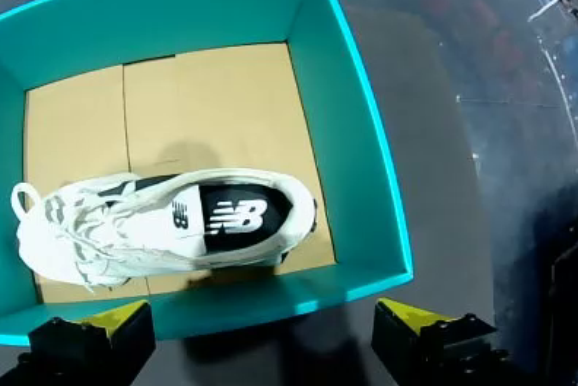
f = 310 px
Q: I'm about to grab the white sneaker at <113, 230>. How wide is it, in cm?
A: Looks like 7.4 cm.
